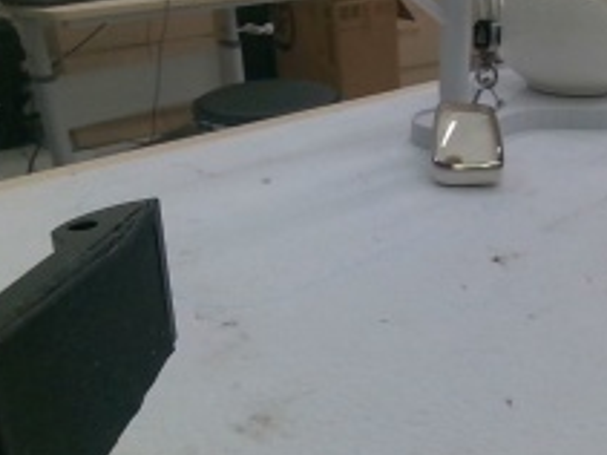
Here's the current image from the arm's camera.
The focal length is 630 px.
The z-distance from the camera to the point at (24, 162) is 2296 mm.
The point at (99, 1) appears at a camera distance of 1477 mm.
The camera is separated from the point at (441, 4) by 373 mm.
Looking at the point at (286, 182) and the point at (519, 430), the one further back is the point at (286, 182).
